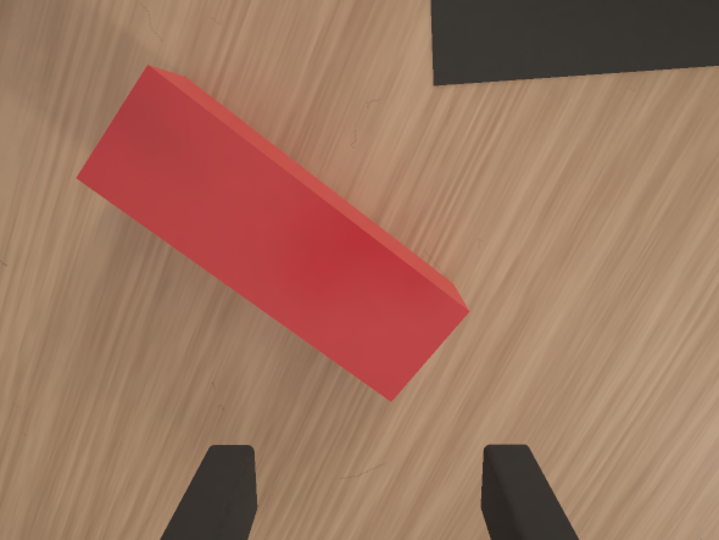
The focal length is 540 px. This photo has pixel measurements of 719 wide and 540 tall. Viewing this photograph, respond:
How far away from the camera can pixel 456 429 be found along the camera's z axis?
8.84 inches

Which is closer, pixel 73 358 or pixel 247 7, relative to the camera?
pixel 247 7

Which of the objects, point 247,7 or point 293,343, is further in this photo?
point 293,343

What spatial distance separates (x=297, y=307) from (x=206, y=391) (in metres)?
0.073

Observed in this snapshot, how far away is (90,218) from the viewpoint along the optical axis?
0.204 m

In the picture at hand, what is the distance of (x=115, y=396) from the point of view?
223mm

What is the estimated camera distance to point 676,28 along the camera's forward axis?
0.185 m

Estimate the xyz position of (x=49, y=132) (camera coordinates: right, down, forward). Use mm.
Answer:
(-113, -50, 197)

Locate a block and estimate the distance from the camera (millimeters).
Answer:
(272, 232), 170 millimeters

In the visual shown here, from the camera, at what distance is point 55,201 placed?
0.666 feet

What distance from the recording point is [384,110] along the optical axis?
19.3cm

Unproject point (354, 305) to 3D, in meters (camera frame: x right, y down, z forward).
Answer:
(-0.002, 0.012, 0.176)

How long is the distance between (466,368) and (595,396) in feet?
0.182

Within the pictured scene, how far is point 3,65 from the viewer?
191mm

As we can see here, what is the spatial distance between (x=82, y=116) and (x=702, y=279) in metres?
0.242

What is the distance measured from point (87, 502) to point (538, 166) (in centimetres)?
23.5

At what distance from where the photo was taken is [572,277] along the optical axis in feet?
0.682

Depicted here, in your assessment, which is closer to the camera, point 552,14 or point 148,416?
point 552,14
